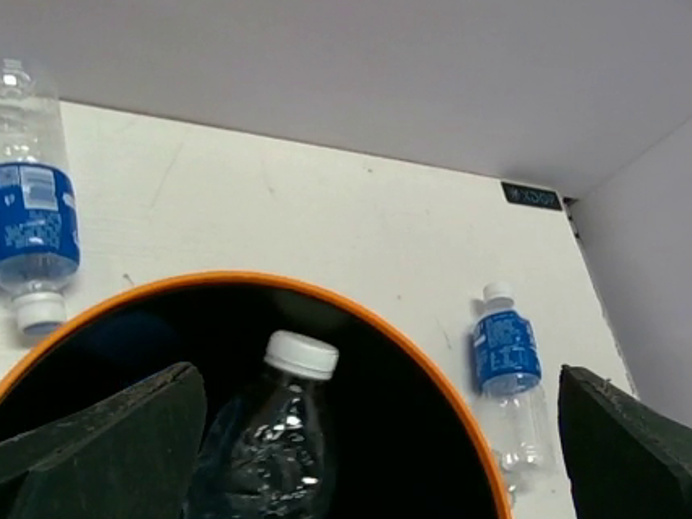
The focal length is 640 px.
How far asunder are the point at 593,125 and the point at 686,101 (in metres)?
0.120

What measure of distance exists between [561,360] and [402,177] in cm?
28.5

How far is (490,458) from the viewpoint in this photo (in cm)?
28.4

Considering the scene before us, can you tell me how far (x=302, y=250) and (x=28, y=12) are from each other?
0.286 meters

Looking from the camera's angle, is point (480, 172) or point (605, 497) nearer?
point (605, 497)

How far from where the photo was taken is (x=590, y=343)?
770mm

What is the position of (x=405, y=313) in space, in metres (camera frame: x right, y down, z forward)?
(0.062, 0.056, 0.648)

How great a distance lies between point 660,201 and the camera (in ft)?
2.712

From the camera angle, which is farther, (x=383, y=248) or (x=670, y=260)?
(x=670, y=260)

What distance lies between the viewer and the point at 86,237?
1.733 feet

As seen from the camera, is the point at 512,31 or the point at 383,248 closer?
the point at 512,31

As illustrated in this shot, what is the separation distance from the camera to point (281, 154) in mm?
671

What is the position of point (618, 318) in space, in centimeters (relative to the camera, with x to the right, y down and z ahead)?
(38.4, 8.3, 86.5)

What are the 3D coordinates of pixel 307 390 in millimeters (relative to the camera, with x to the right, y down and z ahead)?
(-18, 61, 296)

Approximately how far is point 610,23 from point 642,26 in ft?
0.139

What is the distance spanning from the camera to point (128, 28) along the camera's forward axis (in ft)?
1.734

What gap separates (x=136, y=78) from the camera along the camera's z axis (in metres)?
0.575

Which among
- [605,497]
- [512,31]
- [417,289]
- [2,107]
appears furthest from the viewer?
[417,289]

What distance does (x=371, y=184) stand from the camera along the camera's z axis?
714mm

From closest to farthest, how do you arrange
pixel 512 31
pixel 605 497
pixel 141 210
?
pixel 605 497
pixel 141 210
pixel 512 31

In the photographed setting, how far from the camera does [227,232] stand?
59.4 cm

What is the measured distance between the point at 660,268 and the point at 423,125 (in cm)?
38.4

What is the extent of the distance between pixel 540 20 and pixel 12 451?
619 mm
